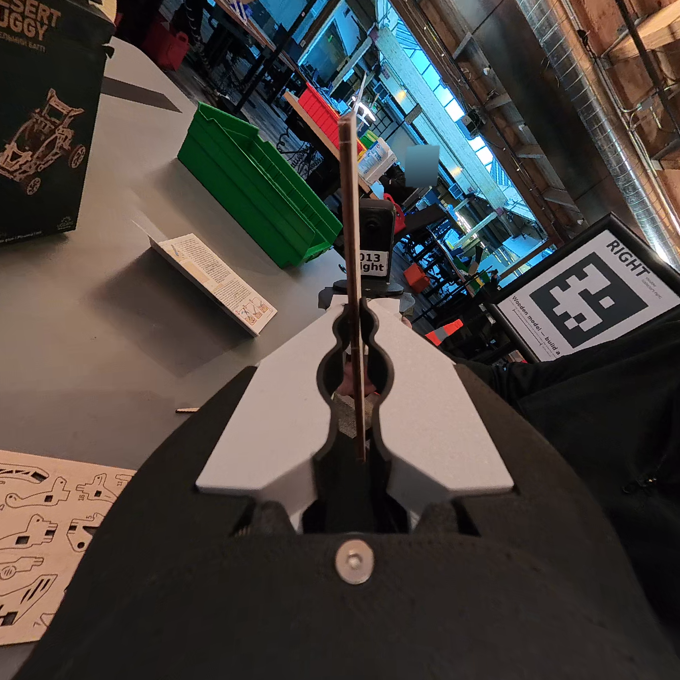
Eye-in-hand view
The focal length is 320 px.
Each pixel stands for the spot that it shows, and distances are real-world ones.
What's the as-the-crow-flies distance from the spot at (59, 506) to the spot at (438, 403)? Close to 25.0 cm.
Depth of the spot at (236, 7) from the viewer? Depth: 289.0 cm.
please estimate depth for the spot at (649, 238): Roughly 368.2 cm from the viewpoint.
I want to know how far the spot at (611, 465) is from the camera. I'd estimate 29.6 cm.
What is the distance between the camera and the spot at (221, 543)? 5.3 cm from the camera.
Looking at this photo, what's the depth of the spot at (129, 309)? The camera is 33.1 cm from the spot at (129, 309).
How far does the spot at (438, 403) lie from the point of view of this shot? That's 8.1 cm.
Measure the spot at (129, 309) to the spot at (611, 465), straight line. 49.1 cm
